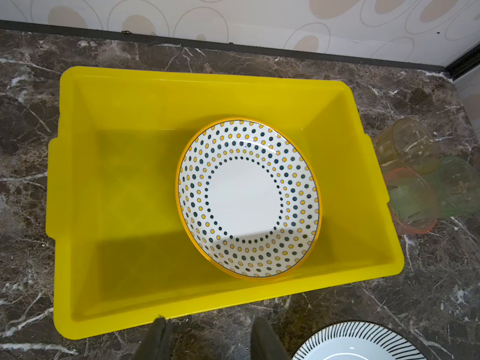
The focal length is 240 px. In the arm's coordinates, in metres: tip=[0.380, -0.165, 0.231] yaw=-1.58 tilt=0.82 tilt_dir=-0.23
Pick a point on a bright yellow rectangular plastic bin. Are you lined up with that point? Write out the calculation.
Bright yellow rectangular plastic bin: at (133, 273)
Going straight down, the gripper lands at: (175, 308)
Error right in the image ~ -0.043 m
Error up in the image ~ 0.031 m
Image right, in the arm's axes = (cos(yaw), sin(yaw)) = (cos(-1.58), sin(-1.58)) = (-0.009, -1.000)
Image up, in the arm's axes = (-sin(yaw), cos(yaw)) = (1.000, -0.009)
Move = error right * image right + error up * image up = -0.043 * (-0.009, -1.000) + 0.031 * (1.000, -0.009) = (0.031, 0.043) m
Target = tip + move = (0.380, -0.165) + (0.031, 0.043) = (0.411, -0.122) m
Distance to move = sqrt(0.031**2 + 0.043**2) = 0.053 m
Lined up (within 0.02 m)? 0.053 >= 0.02, so no
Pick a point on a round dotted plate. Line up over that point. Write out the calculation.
Round dotted plate: at (246, 181)
Going straight down, the gripper lands at: (175, 308)
Error right in the image ~ 0.101 m
Error up in the image ~ 0.147 m
Image right, in the arm's axes = (cos(yaw), sin(yaw)) = (cos(-1.58), sin(-1.58)) = (-0.009, -1.000)
Image up, in the arm's axes = (-sin(yaw), cos(yaw)) = (1.000, -0.009)
Move = error right * image right + error up * image up = 0.101 * (-0.009, -1.000) + 0.147 * (1.000, -0.009) = (0.146, -0.102) m
Target = tip + move = (0.380, -0.165) + (0.146, -0.102) = (0.526, -0.267) m
Distance to move = sqrt(0.146**2 + (-0.102)**2) = 0.178 m
Already lined up (within 0.02 m)? 0.178 >= 0.02, so no
